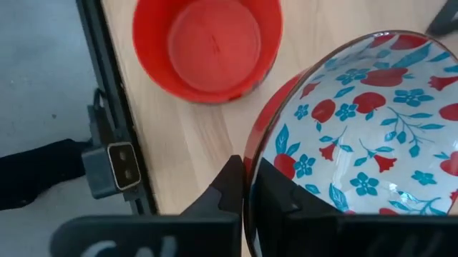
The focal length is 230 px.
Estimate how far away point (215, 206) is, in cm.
5.9
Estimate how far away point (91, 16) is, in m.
0.26
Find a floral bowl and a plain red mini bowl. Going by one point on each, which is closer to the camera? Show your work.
Floral bowl: pixel (355, 126), depth ≈ 14.2 cm
Plain red mini bowl: pixel (207, 40), depth ≈ 23.2 cm
Compare the depths: 14.2 < 23.2
Closer to the camera: floral bowl
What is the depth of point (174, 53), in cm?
23.3
